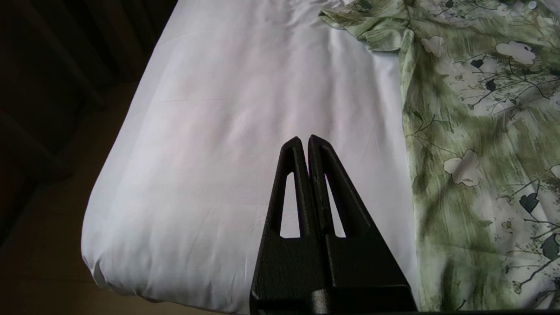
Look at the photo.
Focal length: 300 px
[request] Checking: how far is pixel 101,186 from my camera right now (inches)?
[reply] Somewhere near 13.2 inches.
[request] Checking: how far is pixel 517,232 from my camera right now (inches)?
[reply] Somewhere near 11.7 inches.
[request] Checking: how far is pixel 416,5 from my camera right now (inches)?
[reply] Somewhere near 21.6 inches.
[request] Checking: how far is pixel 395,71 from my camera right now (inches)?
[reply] Somewhere near 17.4 inches.
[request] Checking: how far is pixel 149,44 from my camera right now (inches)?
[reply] Somewhere near 62.8 inches.
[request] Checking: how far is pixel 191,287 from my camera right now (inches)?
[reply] Somewhere near 11.8 inches.
